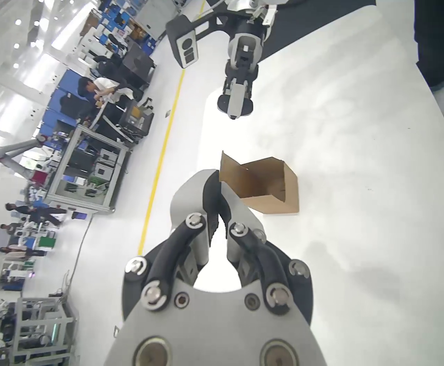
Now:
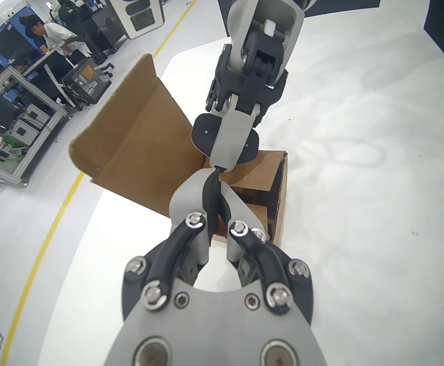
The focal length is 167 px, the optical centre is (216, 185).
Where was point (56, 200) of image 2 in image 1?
[140, 216]
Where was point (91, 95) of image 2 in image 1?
[142, 129]
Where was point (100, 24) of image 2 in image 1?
[130, 66]
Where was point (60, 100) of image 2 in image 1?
[119, 139]
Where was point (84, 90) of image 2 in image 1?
[137, 127]
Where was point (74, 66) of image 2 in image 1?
[124, 110]
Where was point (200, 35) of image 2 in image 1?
[215, 45]
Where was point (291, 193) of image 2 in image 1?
[298, 179]
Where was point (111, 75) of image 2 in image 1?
[151, 107]
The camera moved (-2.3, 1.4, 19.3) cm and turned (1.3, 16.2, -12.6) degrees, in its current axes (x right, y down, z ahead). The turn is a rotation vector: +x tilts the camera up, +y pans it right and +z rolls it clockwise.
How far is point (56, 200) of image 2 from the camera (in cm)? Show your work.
Match in image 1: (140, 216)
Lens distortion: too large to triangulate
Estimated depth ≈ 153.8 cm
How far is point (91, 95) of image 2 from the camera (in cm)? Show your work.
Match in image 1: (142, 129)
Lens distortion: too large to triangulate
Estimated depth ≈ 220.1 cm
